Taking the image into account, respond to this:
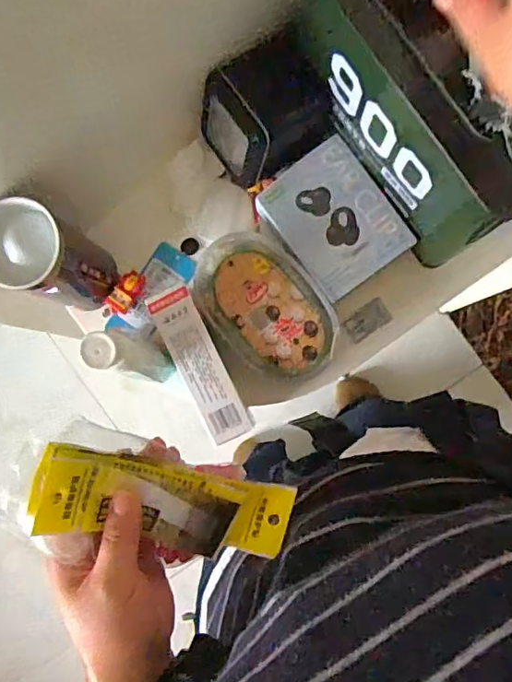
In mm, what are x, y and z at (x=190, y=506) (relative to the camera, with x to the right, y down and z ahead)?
(-38, 97, 312)

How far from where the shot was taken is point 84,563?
29.0 centimetres

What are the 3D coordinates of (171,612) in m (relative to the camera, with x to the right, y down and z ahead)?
(-0.054, 0.173, 0.328)

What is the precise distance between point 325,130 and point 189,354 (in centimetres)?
23.7

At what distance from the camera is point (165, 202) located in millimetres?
559

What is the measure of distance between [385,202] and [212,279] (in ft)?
0.545

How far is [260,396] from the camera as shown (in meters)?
0.523

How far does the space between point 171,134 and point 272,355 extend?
23.1 cm

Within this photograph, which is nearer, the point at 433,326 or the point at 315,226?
the point at 315,226

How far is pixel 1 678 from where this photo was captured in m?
1.484

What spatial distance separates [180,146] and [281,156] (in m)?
0.097

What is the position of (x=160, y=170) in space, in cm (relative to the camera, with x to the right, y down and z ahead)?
(-9.4, -16.1, 55.3)

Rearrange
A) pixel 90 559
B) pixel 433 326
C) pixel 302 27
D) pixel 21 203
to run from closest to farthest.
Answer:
pixel 90 559 < pixel 21 203 < pixel 302 27 < pixel 433 326

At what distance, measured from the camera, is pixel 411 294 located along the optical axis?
0.551 m

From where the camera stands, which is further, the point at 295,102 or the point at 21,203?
the point at 295,102

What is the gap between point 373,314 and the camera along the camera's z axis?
551 millimetres

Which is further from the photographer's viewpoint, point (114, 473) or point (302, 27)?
point (302, 27)

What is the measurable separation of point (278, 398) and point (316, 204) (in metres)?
0.179

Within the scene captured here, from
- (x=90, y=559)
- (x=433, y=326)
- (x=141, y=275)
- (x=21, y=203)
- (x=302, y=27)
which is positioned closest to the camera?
(x=90, y=559)

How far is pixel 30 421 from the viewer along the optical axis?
1.390 meters

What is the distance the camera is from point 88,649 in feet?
0.929

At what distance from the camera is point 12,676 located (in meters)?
1.502

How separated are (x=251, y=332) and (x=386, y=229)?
0.488 ft
